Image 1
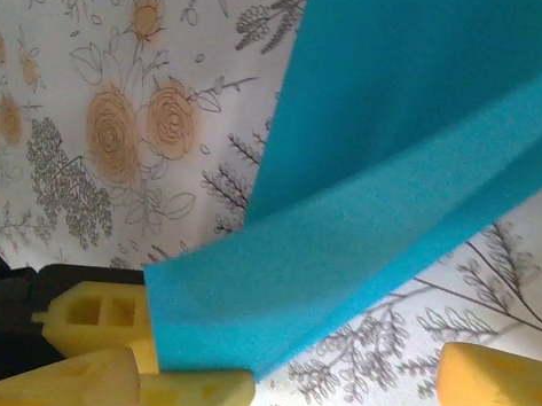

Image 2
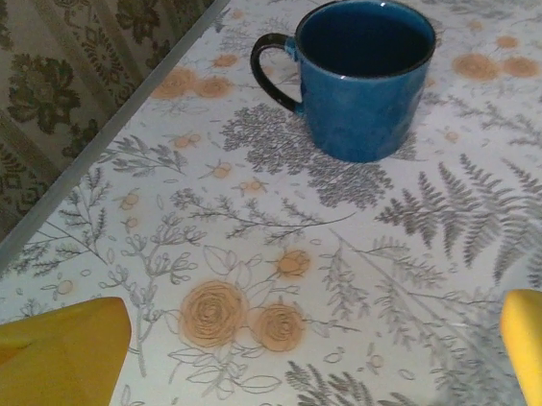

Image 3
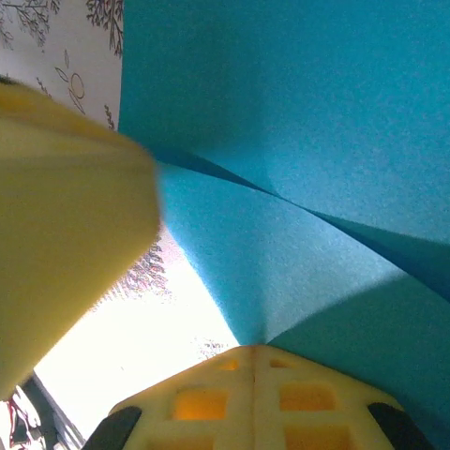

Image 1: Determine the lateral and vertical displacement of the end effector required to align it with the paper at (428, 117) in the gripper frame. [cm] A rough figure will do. right 3 centimetres, then up 5 centimetres
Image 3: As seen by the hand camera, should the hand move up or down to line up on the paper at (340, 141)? up
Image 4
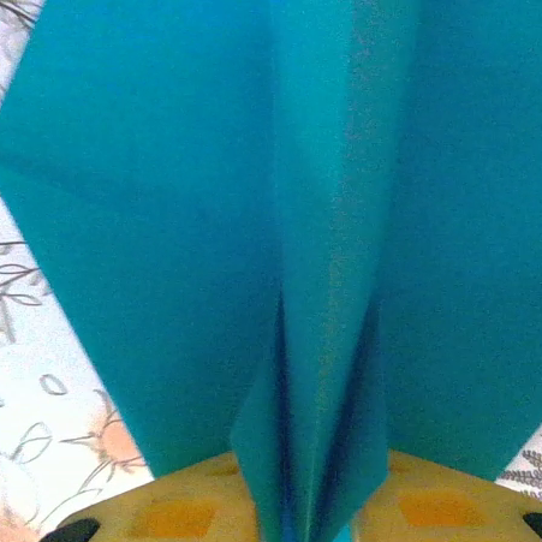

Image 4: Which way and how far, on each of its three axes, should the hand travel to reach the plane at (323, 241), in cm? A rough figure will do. right 0 centimetres, then up 4 centimetres, then forward 2 centimetres
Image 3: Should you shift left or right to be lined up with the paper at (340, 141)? right
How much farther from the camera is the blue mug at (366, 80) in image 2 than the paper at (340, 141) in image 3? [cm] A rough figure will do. 15 centimetres
